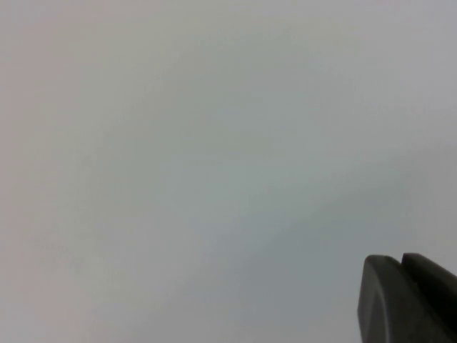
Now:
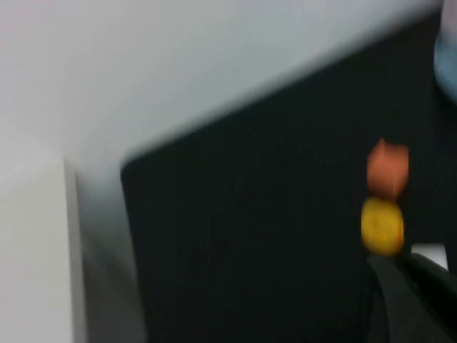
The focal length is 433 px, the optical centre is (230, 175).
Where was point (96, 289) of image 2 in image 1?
out of view
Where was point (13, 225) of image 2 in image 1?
out of view
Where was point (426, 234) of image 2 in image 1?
out of view
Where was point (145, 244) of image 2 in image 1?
out of view
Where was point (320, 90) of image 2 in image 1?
out of view
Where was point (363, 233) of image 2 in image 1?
out of view
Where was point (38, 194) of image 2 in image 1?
out of view
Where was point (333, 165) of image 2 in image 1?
out of view
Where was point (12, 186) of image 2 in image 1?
out of view
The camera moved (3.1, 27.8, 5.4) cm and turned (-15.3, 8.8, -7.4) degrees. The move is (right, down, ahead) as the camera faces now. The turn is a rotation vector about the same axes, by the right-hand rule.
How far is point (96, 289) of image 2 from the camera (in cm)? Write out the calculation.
Same point in image 1: out of view, so can't triangulate
Depth by eye ≈ 102.4 cm
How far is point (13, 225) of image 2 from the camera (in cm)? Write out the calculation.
Same point in image 1: out of view, so can't triangulate
Depth by eye ≈ 69.2 cm
